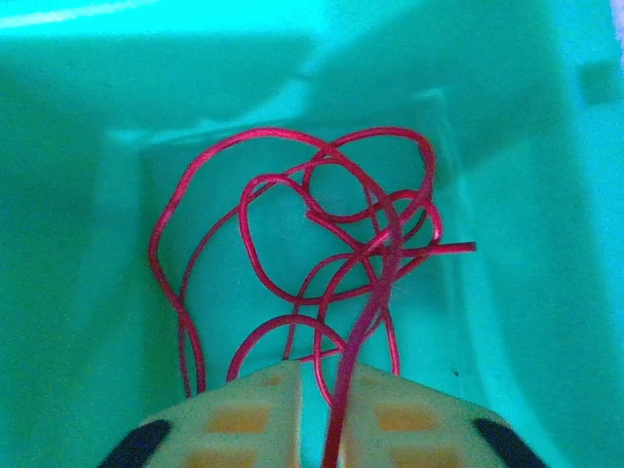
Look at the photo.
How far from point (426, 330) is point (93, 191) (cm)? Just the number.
11
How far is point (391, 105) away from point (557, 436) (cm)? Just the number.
9
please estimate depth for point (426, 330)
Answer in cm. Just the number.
13
